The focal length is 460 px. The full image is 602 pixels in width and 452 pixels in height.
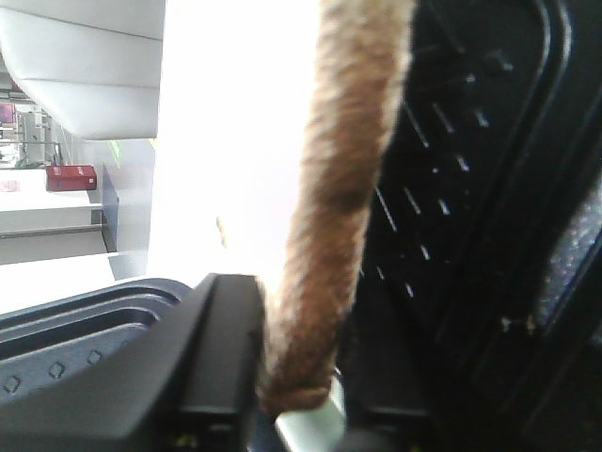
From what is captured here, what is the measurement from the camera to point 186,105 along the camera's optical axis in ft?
1.48

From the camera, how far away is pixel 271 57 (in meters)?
0.14

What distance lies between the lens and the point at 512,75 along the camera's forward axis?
98 mm

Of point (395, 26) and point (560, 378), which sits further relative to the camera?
point (560, 378)

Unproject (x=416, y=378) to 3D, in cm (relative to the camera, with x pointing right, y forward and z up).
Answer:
(1.9, 7.9, -2.9)

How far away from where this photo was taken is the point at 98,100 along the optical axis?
43.52 inches

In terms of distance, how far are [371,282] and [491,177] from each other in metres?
0.04

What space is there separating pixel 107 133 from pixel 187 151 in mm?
751

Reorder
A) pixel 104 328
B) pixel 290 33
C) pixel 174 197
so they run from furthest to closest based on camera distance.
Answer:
pixel 174 197
pixel 104 328
pixel 290 33

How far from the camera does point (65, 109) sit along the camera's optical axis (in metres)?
1.07

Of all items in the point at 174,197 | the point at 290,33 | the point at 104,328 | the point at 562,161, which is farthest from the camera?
the point at 174,197

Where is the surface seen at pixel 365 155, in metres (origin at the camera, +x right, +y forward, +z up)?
(0.011, 0.076, 0.008)

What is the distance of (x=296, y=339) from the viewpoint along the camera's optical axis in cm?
9.1

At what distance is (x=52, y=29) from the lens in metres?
1.07

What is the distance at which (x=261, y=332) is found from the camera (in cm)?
9.5

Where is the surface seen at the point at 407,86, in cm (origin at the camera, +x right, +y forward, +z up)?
(2.9, 12.5, 3.2)

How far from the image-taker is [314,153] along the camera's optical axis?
0.07 metres

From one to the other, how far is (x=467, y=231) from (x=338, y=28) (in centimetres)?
6.3

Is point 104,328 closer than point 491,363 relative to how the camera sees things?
No

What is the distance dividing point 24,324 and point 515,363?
6.73 inches

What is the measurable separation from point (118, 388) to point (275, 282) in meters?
0.03

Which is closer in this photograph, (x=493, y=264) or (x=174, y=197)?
(x=493, y=264)
